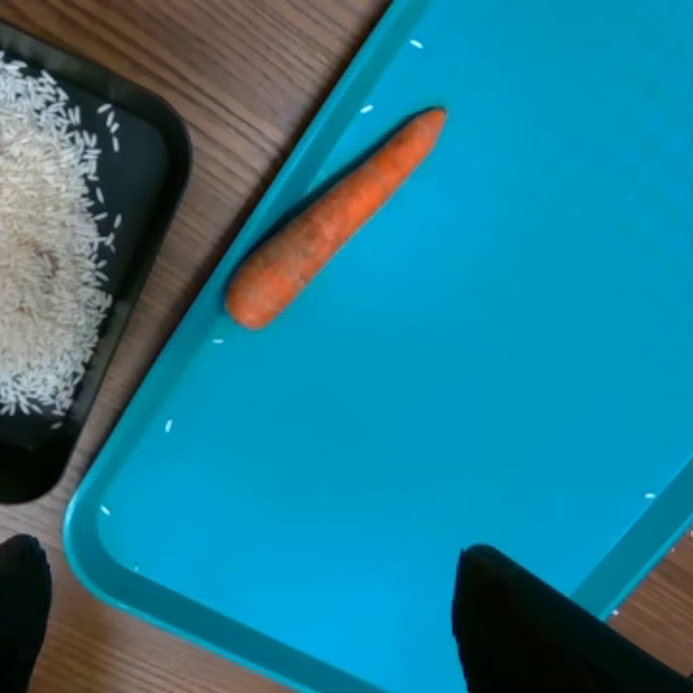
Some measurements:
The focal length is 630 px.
<question>Can u tell how long the carrot is</question>
<answer>5.1 inches</answer>
<question>Hey, how wide's the carrot?</question>
<answer>0.8 inches</answer>
<question>Can you tell how far the carrot is from the camera?</question>
<answer>10.6 inches</answer>
<question>What distance is the teal tray from the camera at?</question>
<answer>12.8 inches</answer>
